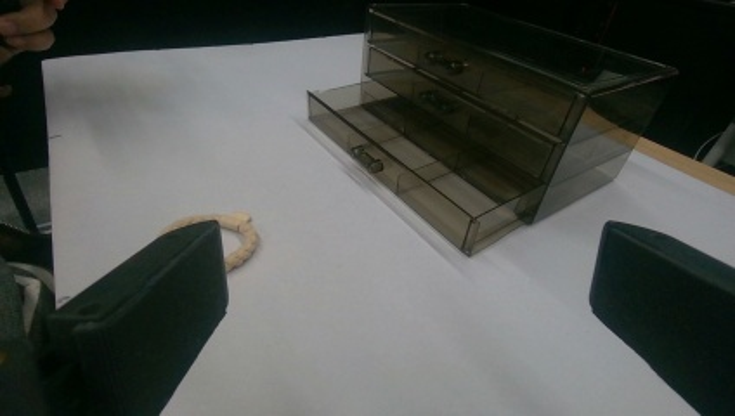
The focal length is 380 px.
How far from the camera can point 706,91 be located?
1.578 metres

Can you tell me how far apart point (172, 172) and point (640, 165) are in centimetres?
44.3

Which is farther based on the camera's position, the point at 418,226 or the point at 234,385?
the point at 418,226

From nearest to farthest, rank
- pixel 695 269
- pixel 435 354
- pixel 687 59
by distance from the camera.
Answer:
pixel 695 269, pixel 435 354, pixel 687 59

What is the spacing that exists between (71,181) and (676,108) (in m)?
2.178

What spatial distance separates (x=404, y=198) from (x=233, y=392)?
0.579 feet

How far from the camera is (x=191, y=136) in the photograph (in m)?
0.342

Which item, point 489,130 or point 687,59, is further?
point 687,59

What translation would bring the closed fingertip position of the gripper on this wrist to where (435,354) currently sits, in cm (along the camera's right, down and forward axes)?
(2.7, 6.9, 8.2)

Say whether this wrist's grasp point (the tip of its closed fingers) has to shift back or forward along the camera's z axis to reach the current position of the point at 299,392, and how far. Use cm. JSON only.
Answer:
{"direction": "forward", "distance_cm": 6.0}

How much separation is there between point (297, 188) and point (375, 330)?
137 mm

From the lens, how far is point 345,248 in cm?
24.8

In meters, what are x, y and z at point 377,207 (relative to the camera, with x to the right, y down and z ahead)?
(0.008, 0.000, 0.287)

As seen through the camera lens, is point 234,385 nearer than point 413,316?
Yes

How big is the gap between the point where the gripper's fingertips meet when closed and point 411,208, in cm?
17.8

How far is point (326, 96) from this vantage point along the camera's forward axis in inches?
14.96

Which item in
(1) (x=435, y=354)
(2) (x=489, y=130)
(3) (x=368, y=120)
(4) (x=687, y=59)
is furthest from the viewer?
(4) (x=687, y=59)

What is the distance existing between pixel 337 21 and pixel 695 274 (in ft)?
2.684

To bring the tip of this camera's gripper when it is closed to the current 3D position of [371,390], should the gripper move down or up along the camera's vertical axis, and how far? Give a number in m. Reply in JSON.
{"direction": "down", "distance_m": 0.079}

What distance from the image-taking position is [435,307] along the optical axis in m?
0.218

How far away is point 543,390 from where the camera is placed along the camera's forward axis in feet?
0.604

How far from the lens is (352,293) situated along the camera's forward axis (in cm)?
21.9

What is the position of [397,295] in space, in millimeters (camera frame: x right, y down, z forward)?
(18, 52, 222)

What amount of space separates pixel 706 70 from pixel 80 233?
84.71 inches

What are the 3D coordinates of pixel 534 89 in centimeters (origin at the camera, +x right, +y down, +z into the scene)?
(11.0, -7.8, 24.7)

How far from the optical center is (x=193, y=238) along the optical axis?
3.05 inches

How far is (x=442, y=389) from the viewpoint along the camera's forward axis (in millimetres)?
180
